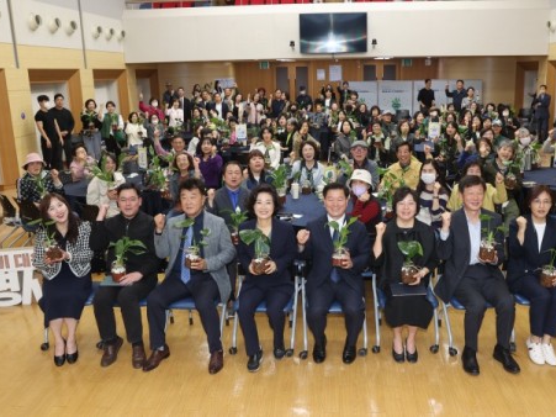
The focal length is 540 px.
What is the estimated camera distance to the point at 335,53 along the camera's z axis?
1661 cm

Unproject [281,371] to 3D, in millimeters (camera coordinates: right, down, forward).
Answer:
(31, 1309, 4312)

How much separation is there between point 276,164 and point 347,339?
4456mm

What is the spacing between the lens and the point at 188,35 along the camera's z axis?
16.7 m

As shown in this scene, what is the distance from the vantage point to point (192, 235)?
459 centimetres

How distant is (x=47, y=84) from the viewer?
13264 mm

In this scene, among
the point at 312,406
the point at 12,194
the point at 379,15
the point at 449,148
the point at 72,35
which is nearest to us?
the point at 312,406

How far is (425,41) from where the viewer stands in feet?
53.1

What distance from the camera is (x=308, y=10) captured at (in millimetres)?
16396

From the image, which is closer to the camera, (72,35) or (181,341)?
(181,341)

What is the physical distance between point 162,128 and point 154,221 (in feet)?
24.0

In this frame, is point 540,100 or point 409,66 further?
point 409,66

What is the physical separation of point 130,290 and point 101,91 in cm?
1324

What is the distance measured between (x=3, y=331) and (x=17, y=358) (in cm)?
65

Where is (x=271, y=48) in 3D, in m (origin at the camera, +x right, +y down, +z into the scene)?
(-0.18, -4.98, 16.79)

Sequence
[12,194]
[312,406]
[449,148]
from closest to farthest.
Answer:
[312,406], [449,148], [12,194]

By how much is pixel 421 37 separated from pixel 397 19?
2.98 feet

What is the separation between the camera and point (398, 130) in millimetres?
10358

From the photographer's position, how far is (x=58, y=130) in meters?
11.6

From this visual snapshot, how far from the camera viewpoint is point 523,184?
20.9ft

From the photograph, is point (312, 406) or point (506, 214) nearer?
point (312, 406)

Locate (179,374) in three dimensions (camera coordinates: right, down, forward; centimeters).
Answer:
(-79, 133, 435)

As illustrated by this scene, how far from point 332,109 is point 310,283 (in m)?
9.71
